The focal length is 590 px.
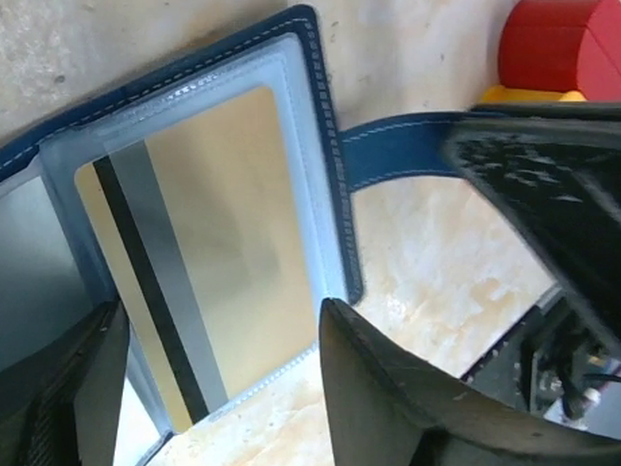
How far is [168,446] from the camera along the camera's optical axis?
0.585ft

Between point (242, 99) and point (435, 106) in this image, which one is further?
point (435, 106)

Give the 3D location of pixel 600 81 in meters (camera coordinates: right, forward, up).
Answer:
(0.115, 0.253, 0.061)

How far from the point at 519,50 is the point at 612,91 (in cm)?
4.7

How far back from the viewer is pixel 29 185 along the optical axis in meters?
0.12

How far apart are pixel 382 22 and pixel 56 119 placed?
0.12 metres

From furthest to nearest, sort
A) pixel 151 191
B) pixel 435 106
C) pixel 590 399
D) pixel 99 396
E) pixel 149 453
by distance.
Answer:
pixel 590 399 → pixel 435 106 → pixel 149 453 → pixel 151 191 → pixel 99 396

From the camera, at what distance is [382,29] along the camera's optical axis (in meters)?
0.20

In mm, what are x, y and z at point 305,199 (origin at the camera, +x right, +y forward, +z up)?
(-2, 167, 10)

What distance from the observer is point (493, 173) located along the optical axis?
0.570 feet

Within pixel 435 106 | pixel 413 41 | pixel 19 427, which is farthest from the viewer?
pixel 435 106

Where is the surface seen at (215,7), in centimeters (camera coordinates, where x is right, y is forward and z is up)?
(-2.4, 14.7, 5.8)

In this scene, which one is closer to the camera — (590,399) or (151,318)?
(151,318)

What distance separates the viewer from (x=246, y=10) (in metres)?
0.15

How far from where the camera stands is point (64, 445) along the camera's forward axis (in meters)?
0.09

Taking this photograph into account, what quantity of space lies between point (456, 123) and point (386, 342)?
0.279 ft

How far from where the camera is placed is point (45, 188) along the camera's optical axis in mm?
123

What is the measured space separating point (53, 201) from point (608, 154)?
13.4cm

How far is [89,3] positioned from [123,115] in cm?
2.6

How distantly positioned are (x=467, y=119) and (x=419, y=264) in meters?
0.09

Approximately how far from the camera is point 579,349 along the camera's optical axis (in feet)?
1.31

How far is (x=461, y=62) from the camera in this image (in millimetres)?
236

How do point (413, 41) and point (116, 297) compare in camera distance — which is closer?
point (116, 297)
